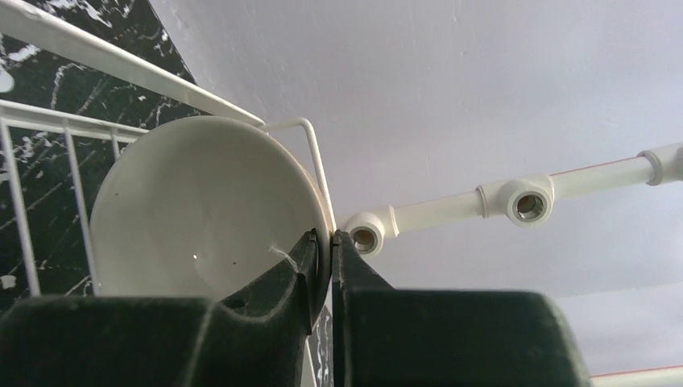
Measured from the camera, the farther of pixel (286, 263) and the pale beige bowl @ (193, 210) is the pale beige bowl @ (193, 210).
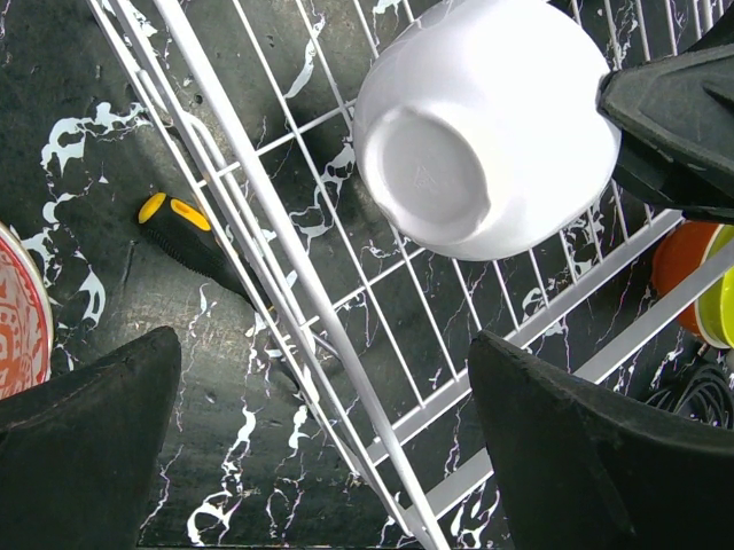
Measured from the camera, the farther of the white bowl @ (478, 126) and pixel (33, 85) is pixel (33, 85).
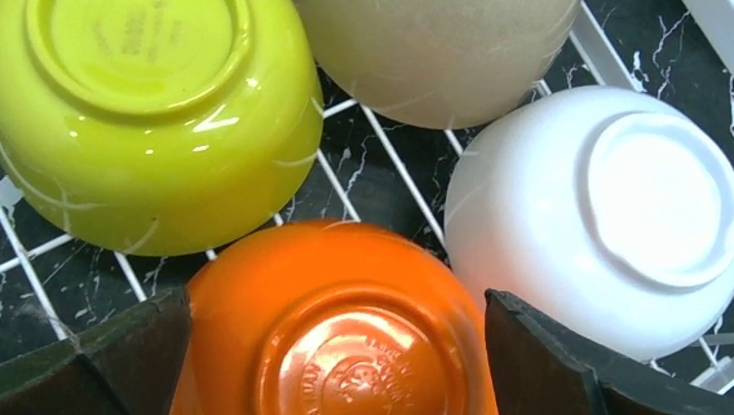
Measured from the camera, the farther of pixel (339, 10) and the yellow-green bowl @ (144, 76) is pixel (339, 10).
